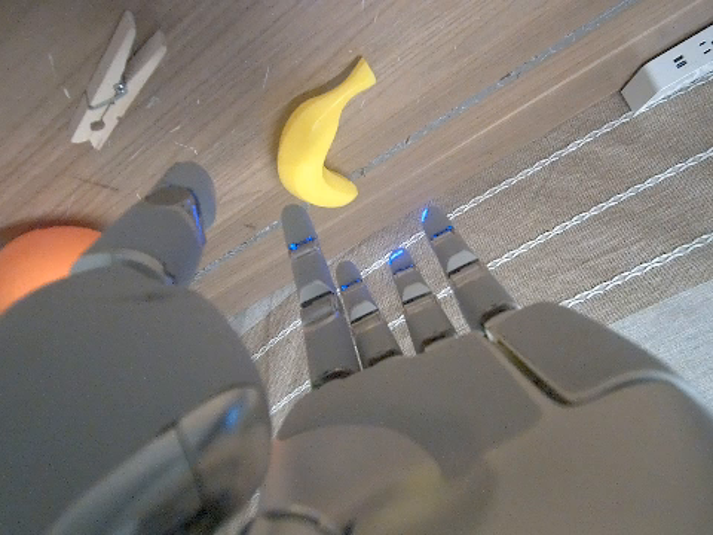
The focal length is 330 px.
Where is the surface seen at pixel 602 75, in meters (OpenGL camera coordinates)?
(0.332, 0.238, -0.431)

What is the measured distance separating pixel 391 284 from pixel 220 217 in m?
0.35

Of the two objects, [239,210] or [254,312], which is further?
[254,312]

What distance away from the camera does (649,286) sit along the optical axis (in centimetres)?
46.9

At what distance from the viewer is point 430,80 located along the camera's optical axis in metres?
0.28

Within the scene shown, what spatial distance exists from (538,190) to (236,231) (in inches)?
18.42

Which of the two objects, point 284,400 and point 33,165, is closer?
point 33,165

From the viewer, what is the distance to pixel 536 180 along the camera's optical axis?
0.54 metres

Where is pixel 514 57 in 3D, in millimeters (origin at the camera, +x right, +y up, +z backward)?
(148, 179, -303)

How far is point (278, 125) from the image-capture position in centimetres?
25.0

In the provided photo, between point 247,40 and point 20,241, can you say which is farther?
point 20,241

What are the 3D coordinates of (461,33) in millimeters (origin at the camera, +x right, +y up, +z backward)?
(78, 158, -244)

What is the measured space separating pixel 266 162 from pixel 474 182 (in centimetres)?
40.7

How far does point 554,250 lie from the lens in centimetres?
51.8

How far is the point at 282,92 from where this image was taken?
0.22 m

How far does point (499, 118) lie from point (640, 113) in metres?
0.28

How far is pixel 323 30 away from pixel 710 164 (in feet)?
1.96

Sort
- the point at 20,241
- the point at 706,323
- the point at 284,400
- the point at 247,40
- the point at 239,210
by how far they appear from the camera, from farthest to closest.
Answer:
the point at 284,400, the point at 706,323, the point at 239,210, the point at 20,241, the point at 247,40

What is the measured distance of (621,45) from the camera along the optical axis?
1.229ft

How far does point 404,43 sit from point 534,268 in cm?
41.9

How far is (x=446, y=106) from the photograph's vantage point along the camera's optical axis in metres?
0.33

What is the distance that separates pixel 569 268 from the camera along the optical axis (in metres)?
0.51

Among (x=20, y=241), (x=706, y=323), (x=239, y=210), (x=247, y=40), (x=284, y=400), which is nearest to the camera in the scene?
(x=247, y=40)
